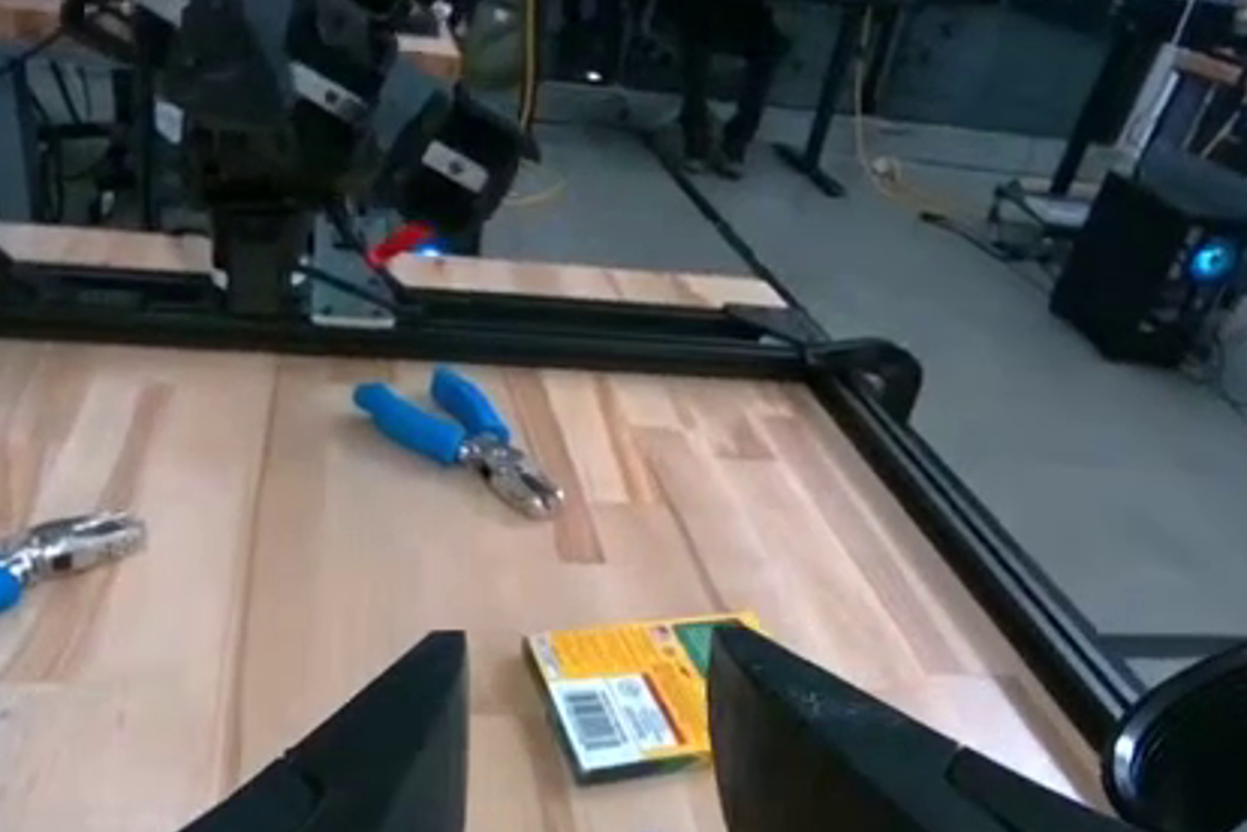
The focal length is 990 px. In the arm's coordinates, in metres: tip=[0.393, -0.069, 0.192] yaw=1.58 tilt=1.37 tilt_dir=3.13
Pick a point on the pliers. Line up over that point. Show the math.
Pliers: pixel (474, 441)
Where the gripper would land: below the image
Gap right in the image ≈ -0.015 m
Gap up in the image ≈ 0.386 m
Image right, in the arm's axes = (cos(yaw), sin(yaw)) = (cos(1.58), sin(1.58)) = (-0.009, 1.000)
Image up, in the arm's axes = (-sin(yaw), cos(yaw)) = (-1.000, -0.009)
Move = gap right × image right + gap up × image up = -0.015 × (-0.009, 1.000) + 0.386 × (-1.000, -0.009) = (-0.386, -0.018) m
Target = tip + move = (0.393, -0.069) + (-0.386, -0.018) = (0.007, -0.087) m
Length of the move = √((-0.386)² + (-0.018)²) = 0.386 m
Lined up before moving (within 0.02 m)? 0.386 ≥ 0.02, so no
